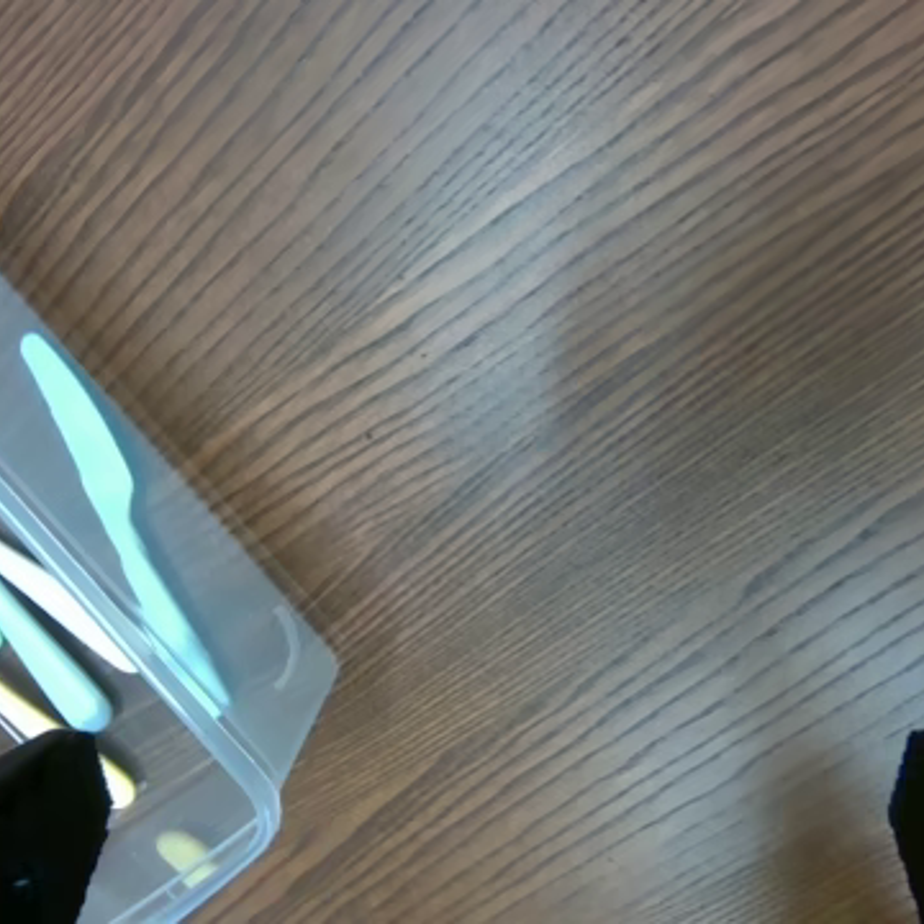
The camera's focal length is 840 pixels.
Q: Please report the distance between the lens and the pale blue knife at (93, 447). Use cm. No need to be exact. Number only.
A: 33
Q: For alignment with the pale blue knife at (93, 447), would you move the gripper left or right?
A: left
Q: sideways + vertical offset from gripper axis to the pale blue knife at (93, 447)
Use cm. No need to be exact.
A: 16 left, then 6 down
